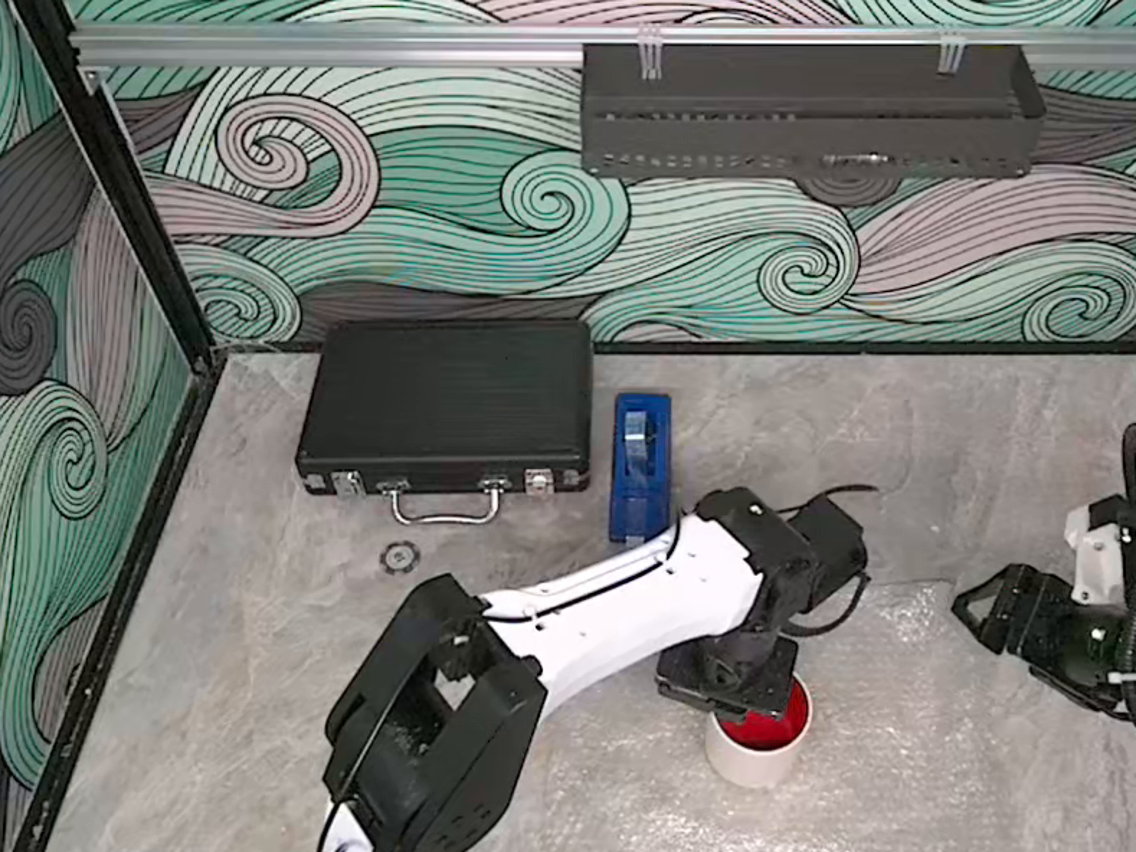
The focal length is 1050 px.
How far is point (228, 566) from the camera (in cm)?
105.2
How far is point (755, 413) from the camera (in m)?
1.18
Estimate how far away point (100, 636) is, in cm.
105.3
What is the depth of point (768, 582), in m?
0.65
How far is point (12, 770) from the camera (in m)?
0.92
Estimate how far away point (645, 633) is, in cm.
59.4
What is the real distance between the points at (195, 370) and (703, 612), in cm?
89.1
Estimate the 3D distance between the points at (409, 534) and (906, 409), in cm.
56.4
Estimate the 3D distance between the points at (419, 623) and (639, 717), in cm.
44.6
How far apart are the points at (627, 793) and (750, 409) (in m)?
0.47
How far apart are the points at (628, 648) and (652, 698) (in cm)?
38.1
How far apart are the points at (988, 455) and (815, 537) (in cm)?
47.7
